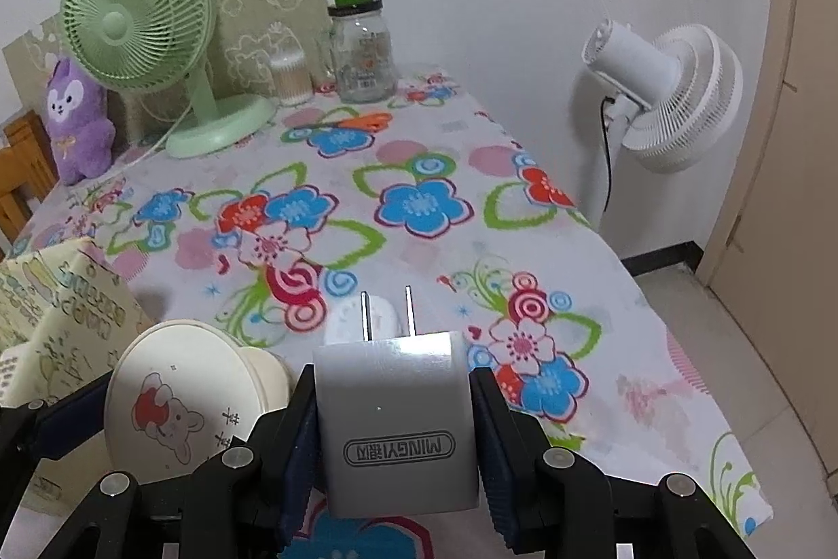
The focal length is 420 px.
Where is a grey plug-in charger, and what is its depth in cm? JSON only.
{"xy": [394, 403], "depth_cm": 9.7}
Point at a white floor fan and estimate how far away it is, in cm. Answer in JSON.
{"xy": [678, 84], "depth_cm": 50.8}
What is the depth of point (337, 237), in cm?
33.0
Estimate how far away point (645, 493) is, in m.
0.07
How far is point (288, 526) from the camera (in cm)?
7.0
